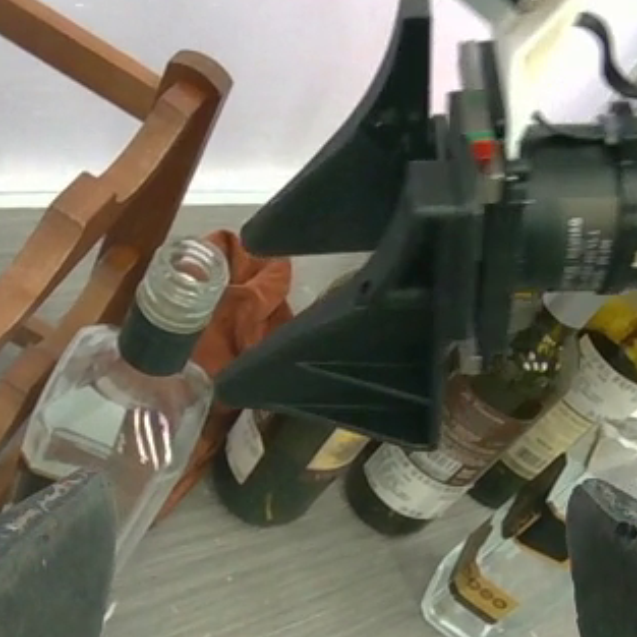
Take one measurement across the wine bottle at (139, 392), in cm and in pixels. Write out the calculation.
Real size: about 6.5 cm
Endpoints: (67, 349), (199, 429)
Apparent size = sqrt((199 - 67)^2 + (429 - 349)^2) = 154 px
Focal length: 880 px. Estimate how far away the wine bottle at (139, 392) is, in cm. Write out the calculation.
Depth = focal length * real size / apparent size = 880 * 6.5 / 154 = 37.1 cm
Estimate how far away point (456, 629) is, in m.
0.604
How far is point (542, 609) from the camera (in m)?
0.560
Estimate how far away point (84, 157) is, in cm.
70.1
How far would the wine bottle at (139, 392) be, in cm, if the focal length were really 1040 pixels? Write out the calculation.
Depth = focal length * real size / apparent size = 1040 * 6.5 / 154 = 43.9 cm
